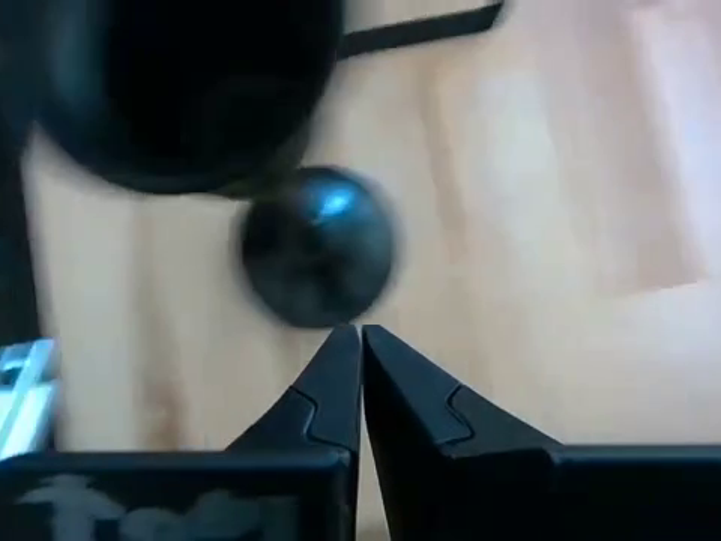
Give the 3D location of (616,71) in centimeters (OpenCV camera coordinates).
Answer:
(10.9, -8.5, 21.6)

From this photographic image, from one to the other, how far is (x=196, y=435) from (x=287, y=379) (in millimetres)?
44

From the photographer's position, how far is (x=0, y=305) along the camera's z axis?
0.646 feet

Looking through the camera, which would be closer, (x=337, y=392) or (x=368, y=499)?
(x=337, y=392)

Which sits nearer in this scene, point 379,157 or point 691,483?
point 691,483

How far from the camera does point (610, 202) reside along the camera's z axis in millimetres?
211

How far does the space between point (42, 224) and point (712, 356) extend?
28.4 centimetres

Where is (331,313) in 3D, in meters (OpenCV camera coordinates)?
(-0.012, 0.017, 0.198)

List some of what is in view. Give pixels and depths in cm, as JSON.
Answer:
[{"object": "dark round holder", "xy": [317, 266], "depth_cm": 18.9}]

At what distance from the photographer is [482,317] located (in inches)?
8.09

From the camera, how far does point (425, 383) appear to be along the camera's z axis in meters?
0.078

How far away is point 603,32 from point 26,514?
0.255 meters

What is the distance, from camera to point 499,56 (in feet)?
0.706

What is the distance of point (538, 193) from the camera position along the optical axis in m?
0.211

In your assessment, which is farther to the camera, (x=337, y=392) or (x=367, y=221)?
(x=367, y=221)

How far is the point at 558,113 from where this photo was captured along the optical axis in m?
0.214

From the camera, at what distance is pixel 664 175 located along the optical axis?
213 mm

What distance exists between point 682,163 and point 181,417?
234 mm
